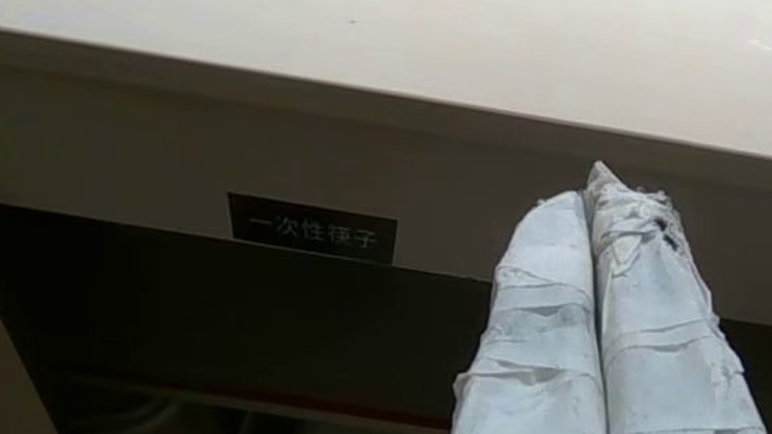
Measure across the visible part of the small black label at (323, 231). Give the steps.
Physical span ≈ 6.6 cm
Endpoints: (229, 215), (394, 243)
Span in the image = √((394 − 229)² + (243 − 215)²) = 167 px
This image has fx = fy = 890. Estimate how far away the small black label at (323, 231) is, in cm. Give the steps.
Depth = focal length × physical span / span in the image = 890 × 6.6 / 167 = 35.2 cm
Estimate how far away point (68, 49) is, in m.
0.290
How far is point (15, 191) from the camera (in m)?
0.352
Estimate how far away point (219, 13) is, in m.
0.307
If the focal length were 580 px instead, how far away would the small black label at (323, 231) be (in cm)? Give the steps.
Depth = focal length × physical span / span in the image = 580 × 6.6 / 167 = 22.9 cm
